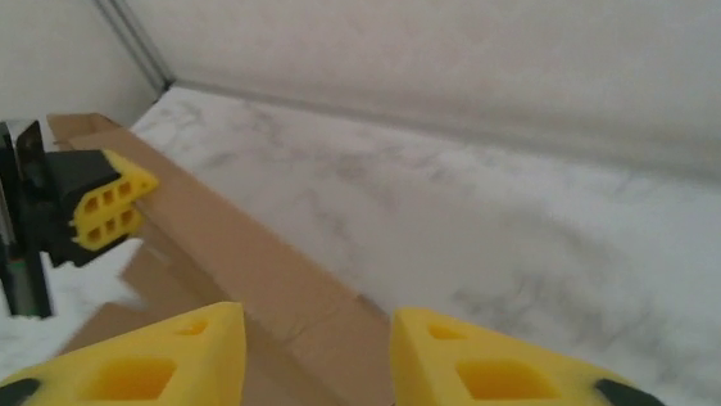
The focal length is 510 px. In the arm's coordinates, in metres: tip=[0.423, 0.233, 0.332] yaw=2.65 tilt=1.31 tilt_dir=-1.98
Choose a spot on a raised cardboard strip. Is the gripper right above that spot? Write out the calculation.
Raised cardboard strip: at (253, 260)
Where the gripper would land: below the picture
Gap right in the picture ≈ -0.071 m
Gap up in the picture ≈ 0.108 m
Picture right, in the arm's axes = (cos(yaw), sin(yaw)) = (cos(2.65), sin(2.65)) = (-0.882, 0.472)
Picture up, in the arm's axes = (-sin(yaw), cos(yaw)) = (-0.472, -0.882)
Move = gap right * picture right + gap up * picture up = -0.071 * (-0.882, 0.472) + 0.108 * (-0.472, -0.882) = (0.012, -0.129) m
Goal = tip + move = (0.423, 0.233) + (0.012, -0.129) = (0.435, 0.104) m
Distance to move = sqrt(0.012^2 + (-0.129)^2) = 0.130 m
Lined up (within 0.02 m)? 0.130 >= 0.02, so no
